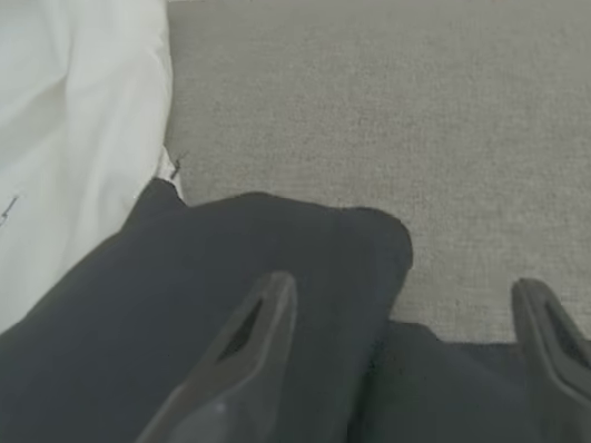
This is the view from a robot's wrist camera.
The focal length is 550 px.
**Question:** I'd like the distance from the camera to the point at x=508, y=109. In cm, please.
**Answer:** Approx. 24.5 centimeters.

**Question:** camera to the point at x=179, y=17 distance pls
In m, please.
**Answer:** Approx. 0.354 meters.

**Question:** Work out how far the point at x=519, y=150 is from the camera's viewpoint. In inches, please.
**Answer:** Approx. 8.9 inches.

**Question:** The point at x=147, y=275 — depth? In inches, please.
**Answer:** Approx. 7.8 inches.

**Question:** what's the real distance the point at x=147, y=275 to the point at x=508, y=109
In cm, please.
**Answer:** Approx. 17.1 centimeters.

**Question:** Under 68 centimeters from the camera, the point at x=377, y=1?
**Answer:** Yes.

